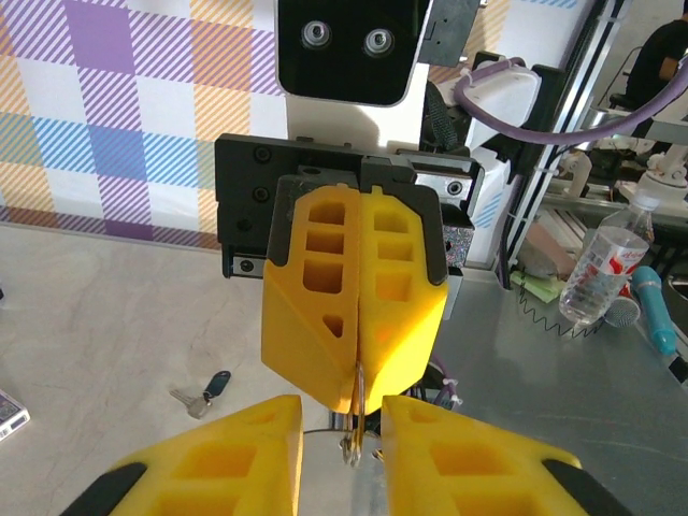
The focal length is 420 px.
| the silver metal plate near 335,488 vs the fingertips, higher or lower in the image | lower |
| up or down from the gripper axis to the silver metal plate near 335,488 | down |
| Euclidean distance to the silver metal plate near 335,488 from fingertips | 0.378 metres |
